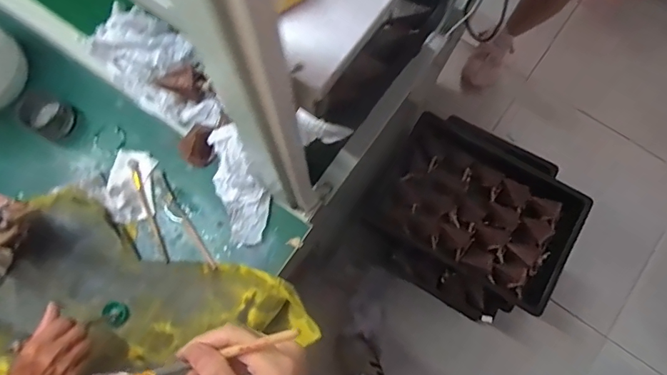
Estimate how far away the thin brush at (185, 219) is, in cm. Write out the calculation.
Edge pixels: (161, 175), (215, 269)
True size across the line of sight ≈ 16.7 cm
Size in pixels = √((215 - 161)² + (269 - 175)²) = 108 px
Focal length ≈ 470 px
Distance = focal length · true size / size in pixels = 470 · 16.7 / 108 = 72.7 cm
